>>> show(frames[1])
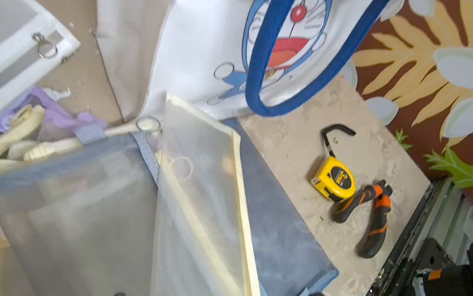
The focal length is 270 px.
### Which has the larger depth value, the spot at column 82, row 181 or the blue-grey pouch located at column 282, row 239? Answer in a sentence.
Of the two, the spot at column 82, row 181 and the blue-grey pouch located at column 282, row 239, the farther is the blue-grey pouch located at column 282, row 239.

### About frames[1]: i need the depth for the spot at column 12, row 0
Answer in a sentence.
Along the camera's viewing axis, the spot at column 12, row 0 is 25.8 cm out.

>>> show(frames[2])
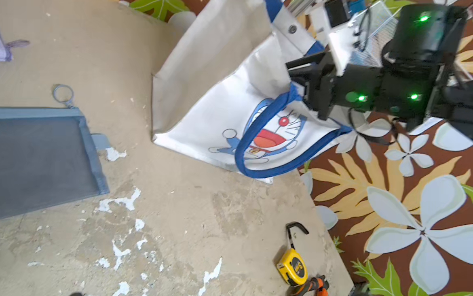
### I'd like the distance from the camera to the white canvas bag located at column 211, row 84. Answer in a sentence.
As far as I can tell, the white canvas bag located at column 211, row 84 is 37.7 cm from the camera.

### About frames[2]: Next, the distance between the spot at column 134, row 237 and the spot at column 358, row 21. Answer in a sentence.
In the real scene, the spot at column 134, row 237 and the spot at column 358, row 21 are separated by 37.9 cm, point to point.

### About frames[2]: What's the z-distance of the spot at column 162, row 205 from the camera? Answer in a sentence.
The image puts the spot at column 162, row 205 at a depth of 38.0 cm.

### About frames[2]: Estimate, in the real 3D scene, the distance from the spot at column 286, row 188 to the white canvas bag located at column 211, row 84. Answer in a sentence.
The direct distance between the spot at column 286, row 188 and the white canvas bag located at column 211, row 84 works out to 38.6 cm.

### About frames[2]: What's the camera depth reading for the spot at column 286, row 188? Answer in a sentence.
The range from the camera to the spot at column 286, row 188 is 68.1 cm.

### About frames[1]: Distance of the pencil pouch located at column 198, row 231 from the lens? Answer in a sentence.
The distance from the camera to the pencil pouch located at column 198, row 231 is 25.1 cm.

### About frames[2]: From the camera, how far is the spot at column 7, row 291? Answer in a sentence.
The spot at column 7, row 291 sits 21.8 cm from the camera.

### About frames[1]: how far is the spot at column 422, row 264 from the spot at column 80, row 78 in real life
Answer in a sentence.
The direct distance between the spot at column 80, row 78 and the spot at column 422, row 264 works out to 52.2 cm.

